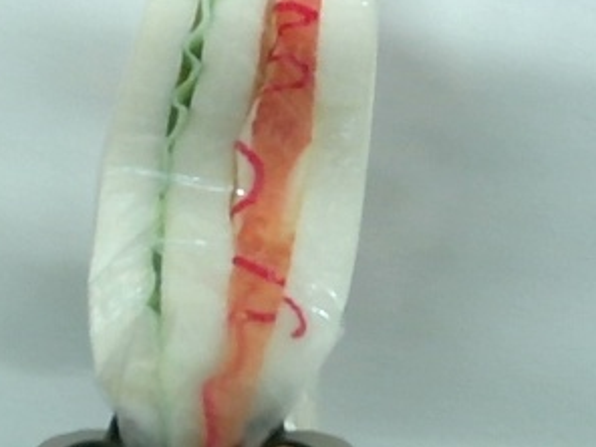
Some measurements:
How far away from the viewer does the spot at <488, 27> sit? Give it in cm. The camera is 23.7 centimeters from the spot at <488, 27>.
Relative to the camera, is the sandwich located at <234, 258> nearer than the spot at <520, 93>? yep
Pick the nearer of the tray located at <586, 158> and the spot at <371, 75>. The spot at <371, 75> is nearer.
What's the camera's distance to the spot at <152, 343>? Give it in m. Looks like 0.124 meters.
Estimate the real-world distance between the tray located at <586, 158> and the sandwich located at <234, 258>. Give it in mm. They're about 165 millimeters apart.
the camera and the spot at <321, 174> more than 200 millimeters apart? nope
